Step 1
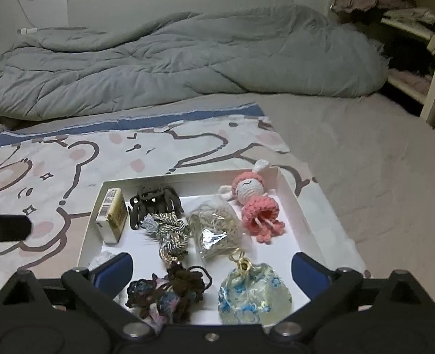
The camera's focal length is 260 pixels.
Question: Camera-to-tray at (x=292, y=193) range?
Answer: 39.6 centimeters

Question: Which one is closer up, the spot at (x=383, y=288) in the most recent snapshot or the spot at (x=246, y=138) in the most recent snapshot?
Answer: the spot at (x=383, y=288) in the most recent snapshot

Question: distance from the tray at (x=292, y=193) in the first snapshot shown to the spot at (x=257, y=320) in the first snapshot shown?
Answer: 20.7 centimeters

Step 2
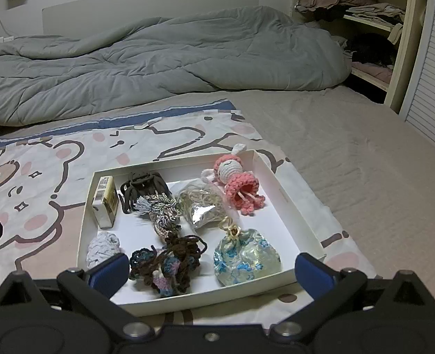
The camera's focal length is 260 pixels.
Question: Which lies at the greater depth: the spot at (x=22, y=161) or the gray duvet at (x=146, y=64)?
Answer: the gray duvet at (x=146, y=64)

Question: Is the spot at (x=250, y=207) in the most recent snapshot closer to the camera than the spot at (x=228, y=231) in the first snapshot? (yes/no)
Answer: no

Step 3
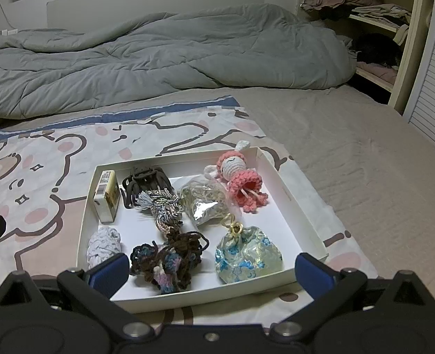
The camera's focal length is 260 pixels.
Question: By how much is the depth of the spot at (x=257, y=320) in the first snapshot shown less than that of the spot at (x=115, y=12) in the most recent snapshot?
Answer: 75.0 centimeters

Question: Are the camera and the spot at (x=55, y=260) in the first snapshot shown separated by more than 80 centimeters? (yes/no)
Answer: no

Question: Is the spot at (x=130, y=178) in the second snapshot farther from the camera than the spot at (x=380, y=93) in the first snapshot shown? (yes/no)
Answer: no

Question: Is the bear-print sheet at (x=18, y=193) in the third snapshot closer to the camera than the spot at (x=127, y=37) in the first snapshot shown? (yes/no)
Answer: yes

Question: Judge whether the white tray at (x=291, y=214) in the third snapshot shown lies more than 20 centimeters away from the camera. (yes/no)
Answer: yes

